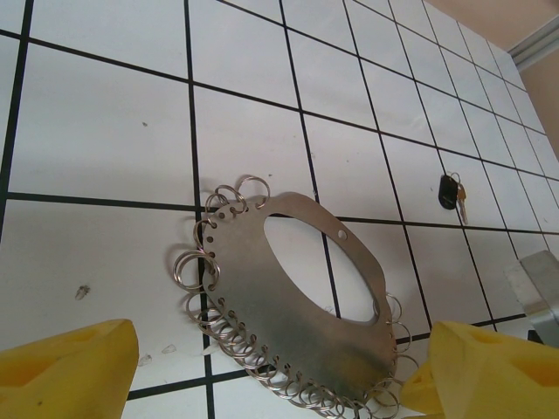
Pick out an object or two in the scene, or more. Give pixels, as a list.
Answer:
- keyring [297, 297]

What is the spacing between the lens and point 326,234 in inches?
10.52

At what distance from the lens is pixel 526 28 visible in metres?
0.697

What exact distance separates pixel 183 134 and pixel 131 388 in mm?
154

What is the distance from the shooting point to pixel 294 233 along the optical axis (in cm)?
25.4

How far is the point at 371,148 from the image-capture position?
340 mm

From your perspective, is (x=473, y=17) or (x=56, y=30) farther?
(x=473, y=17)

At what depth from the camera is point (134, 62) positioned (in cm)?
23.4

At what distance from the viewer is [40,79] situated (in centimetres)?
19.7

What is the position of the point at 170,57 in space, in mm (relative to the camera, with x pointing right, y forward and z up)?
(-79, 252, 113)

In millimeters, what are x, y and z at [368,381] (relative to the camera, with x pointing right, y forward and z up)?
(63, 238, -118)

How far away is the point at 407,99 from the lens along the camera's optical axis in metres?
0.415

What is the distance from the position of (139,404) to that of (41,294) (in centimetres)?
7.1

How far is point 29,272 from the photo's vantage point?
16.3 cm

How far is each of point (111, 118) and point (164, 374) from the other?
0.152m

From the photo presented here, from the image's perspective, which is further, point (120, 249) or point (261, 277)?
point (261, 277)

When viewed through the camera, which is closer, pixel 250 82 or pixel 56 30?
pixel 56 30

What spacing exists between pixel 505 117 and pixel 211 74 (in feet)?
1.724
